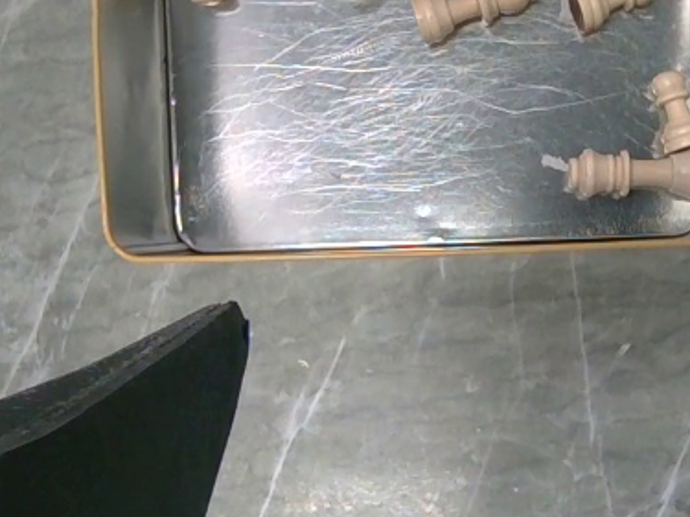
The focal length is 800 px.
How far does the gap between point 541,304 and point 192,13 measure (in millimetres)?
162

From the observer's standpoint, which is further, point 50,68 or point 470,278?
point 50,68

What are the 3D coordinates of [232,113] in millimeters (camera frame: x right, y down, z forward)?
(-38, -52, 295)

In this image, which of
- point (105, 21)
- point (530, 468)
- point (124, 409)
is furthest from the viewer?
point (530, 468)

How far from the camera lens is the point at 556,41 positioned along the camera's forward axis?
0.267m

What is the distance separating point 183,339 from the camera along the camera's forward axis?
5.10 inches

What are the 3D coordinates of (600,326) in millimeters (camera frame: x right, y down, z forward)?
(90, 24, 271)

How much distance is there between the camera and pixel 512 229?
274 mm

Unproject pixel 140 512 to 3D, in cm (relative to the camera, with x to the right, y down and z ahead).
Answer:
(-2.7, 3.4, 11.6)

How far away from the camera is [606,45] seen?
0.862 feet

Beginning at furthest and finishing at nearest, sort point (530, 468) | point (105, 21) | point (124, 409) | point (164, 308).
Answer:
point (164, 308) → point (530, 468) → point (105, 21) → point (124, 409)

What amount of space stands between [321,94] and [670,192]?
0.415ft

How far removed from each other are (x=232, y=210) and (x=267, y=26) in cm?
6.7

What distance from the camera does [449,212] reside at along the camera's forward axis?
0.279 metres

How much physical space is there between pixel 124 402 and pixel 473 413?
19.2cm

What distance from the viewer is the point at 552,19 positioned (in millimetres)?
267

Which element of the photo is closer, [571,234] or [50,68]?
[571,234]

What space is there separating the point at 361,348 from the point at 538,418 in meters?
0.068

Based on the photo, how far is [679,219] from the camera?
26.1 centimetres

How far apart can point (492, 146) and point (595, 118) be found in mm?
37

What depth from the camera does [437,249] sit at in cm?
27.8

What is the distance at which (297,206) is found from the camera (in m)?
0.291

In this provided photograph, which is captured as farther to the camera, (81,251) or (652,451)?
(81,251)
